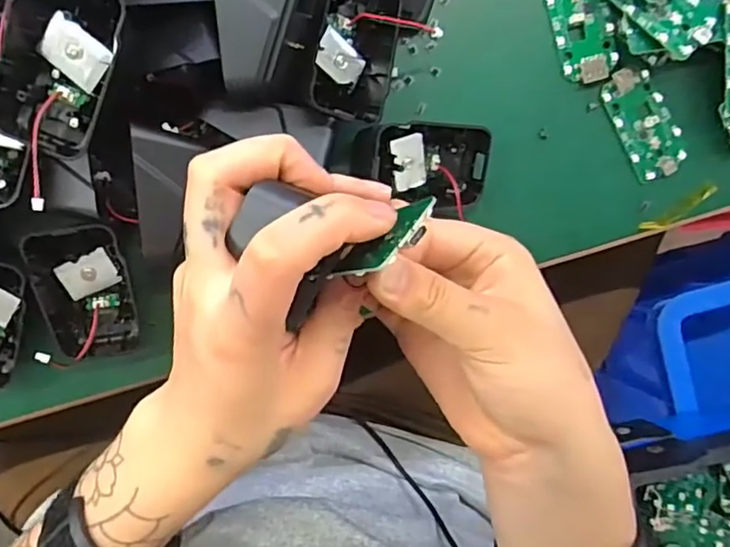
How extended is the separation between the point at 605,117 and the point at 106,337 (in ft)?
0.963

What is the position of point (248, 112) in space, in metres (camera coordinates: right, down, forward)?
(-0.055, -0.076, 0.279)

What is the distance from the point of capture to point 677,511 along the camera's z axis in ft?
1.374

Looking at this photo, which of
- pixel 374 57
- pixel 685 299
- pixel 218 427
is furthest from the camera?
pixel 685 299

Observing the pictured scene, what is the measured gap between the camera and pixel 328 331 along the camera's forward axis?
227 mm

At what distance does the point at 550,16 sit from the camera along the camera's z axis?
32.9cm

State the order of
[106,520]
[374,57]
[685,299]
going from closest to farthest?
[106,520]
[374,57]
[685,299]

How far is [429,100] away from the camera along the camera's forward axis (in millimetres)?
324

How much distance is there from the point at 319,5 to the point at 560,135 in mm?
152

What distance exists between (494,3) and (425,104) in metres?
0.065

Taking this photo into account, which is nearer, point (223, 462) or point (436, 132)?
point (223, 462)

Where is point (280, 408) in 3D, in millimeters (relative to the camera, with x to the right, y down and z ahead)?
(-32, 51, 225)

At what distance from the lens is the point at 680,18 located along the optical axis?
0.320 metres

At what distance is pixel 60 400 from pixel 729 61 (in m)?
0.400

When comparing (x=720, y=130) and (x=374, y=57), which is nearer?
(x=374, y=57)

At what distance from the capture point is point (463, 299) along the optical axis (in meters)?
0.223

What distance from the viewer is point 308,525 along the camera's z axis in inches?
13.47

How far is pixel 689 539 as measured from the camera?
1.384 ft

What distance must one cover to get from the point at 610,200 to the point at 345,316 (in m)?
0.195

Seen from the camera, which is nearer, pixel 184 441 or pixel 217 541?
pixel 184 441

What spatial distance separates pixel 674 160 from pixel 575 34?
0.090 m

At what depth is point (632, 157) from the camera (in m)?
0.344

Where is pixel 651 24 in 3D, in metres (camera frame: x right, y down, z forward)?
(0.146, -0.127, 0.317)
